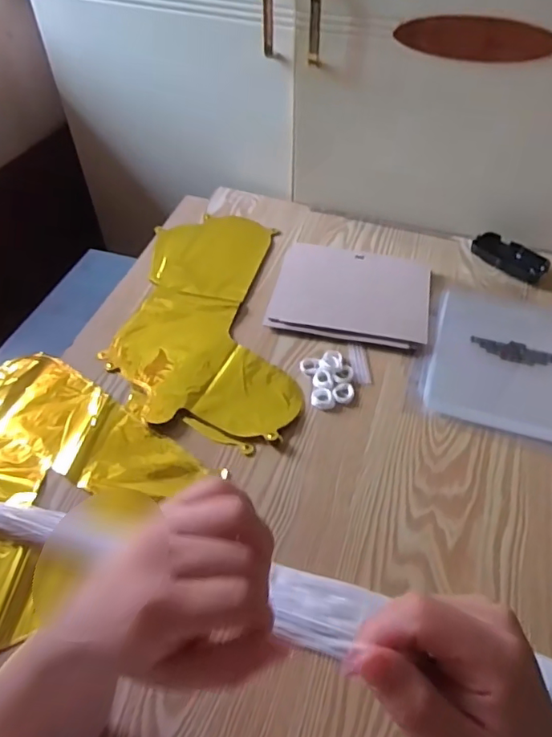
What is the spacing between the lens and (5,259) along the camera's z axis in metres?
1.123

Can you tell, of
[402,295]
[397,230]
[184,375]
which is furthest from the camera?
[397,230]

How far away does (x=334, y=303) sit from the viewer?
0.738 meters

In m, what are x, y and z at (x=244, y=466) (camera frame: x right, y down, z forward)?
(-0.035, 0.109, 0.583)

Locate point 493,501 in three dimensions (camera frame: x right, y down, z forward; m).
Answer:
(0.230, 0.140, 0.557)

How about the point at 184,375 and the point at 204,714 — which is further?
the point at 184,375

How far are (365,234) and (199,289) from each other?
0.296m

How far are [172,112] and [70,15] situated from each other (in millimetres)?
287

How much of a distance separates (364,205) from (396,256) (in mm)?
113

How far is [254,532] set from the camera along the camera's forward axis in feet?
0.780

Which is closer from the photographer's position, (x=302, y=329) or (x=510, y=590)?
(x=510, y=590)

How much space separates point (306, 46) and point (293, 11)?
4.7cm

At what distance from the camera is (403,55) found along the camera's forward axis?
69.7 centimetres

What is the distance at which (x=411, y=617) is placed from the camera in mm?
196

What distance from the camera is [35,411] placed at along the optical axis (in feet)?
2.113

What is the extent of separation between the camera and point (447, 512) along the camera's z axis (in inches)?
21.61

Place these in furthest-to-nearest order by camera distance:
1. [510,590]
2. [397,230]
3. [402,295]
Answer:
[397,230], [402,295], [510,590]

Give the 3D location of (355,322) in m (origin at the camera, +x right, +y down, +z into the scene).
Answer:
(0.108, -0.063, 0.721)

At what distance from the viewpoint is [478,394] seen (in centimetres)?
64.5

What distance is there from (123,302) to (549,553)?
0.609 meters

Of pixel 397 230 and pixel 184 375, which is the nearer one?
pixel 184 375

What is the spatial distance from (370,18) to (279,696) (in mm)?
767

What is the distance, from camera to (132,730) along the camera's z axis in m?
0.428
